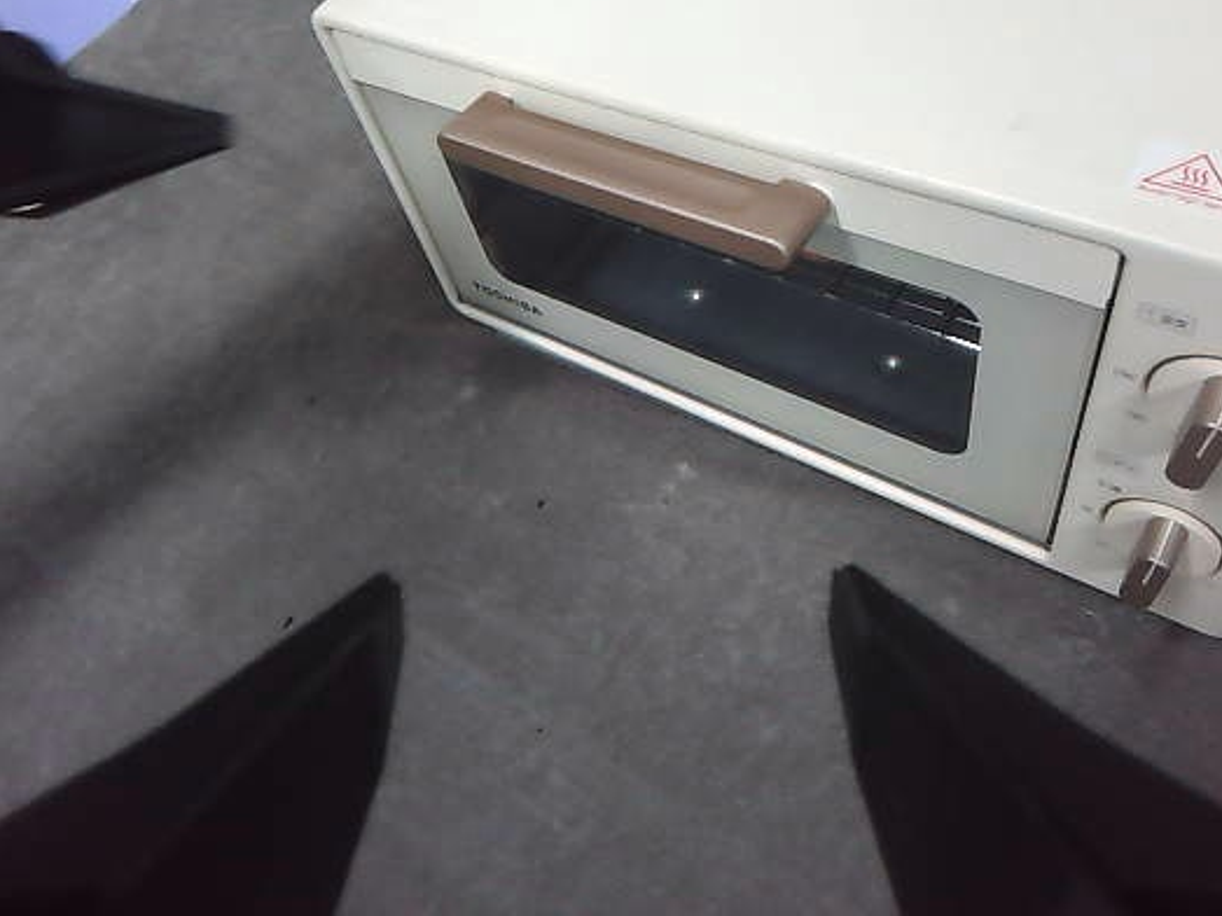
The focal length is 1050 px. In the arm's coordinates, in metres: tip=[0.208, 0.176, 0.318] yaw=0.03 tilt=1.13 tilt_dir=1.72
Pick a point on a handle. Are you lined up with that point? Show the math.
Handle: at (755, 220)
Going straight down, the gripper lands: below the picture
Gap right in the picture: about 0.019 m
Gap up in the picture: about 0.175 m
Picture right, in the arm's axes = (cos(yaw), sin(yaw)) = (cos(0.03), sin(0.03)) = (1.000, 0.030)
Picture up, in the arm's axes = (-sin(yaw), cos(yaw)) = (-0.030, 1.000)
Move = gap right * picture right + gap up * picture up = 0.019 * (1.000, 0.030) + 0.175 * (-0.030, 1.000) = (0.014, 0.176) m
New position = tip + move = (0.208, 0.176) + (0.014, 0.176) = (0.222, 0.352) m
Distance to move = sqrt(0.014^2 + 0.176^2) = 0.177 m
Lined up (within 0.02 m)? 0.177 >= 0.02, so no
